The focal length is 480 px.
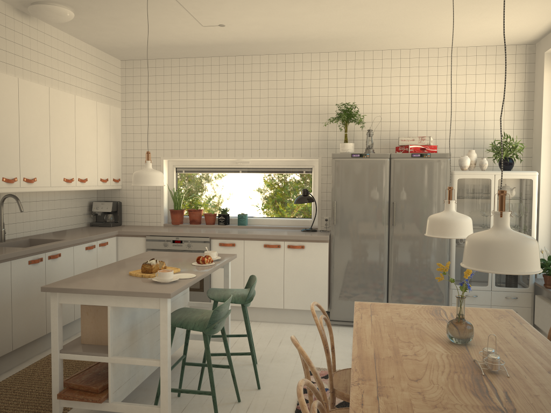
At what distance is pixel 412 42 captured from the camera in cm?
487

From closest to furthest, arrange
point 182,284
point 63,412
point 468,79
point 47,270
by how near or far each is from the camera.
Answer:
point 182,284 → point 63,412 → point 47,270 → point 468,79

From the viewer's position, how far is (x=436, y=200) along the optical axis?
15.2 feet

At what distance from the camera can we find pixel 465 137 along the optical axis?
5.04 m

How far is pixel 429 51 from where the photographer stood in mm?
5065

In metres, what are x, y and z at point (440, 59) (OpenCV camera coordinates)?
(1.75, -1.52, 5.05)

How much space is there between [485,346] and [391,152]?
3.31m

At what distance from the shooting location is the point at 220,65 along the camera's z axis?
5.47 m

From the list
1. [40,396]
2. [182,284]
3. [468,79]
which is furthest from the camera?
[468,79]

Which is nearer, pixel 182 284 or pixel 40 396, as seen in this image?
pixel 182 284

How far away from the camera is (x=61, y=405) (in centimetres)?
281

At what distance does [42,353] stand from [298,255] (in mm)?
2464

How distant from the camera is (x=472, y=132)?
16.5ft

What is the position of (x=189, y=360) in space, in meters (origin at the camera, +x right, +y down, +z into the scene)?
(-0.71, 1.30, 3.93)

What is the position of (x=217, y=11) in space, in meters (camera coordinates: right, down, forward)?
(-0.48, -1.61, 3.99)

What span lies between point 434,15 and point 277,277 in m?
2.84

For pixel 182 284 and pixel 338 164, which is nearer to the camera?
pixel 182 284

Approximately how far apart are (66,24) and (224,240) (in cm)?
252

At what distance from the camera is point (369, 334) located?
7.45ft

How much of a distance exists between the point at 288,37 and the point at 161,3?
138 cm

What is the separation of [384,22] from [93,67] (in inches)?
120

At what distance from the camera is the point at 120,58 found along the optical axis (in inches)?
221

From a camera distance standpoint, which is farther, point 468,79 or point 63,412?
point 468,79
